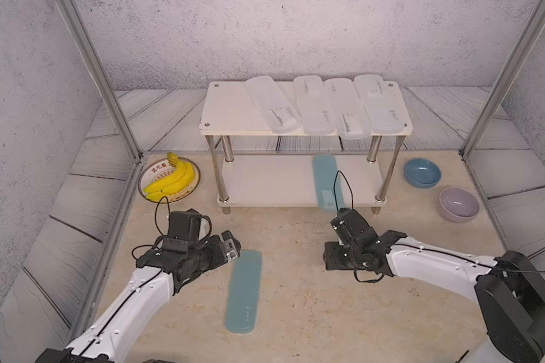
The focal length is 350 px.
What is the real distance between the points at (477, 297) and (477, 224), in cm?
64.9
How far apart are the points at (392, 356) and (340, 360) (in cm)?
12.3
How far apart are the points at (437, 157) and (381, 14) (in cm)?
55.3
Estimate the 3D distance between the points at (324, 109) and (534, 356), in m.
0.59
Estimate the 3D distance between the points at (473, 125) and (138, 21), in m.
1.08
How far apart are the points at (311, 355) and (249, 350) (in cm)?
14.7
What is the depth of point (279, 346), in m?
0.82
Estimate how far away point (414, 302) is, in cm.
89.5
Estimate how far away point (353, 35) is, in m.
0.96
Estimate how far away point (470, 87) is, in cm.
108.4
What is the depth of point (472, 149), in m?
1.23
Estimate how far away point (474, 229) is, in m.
1.04
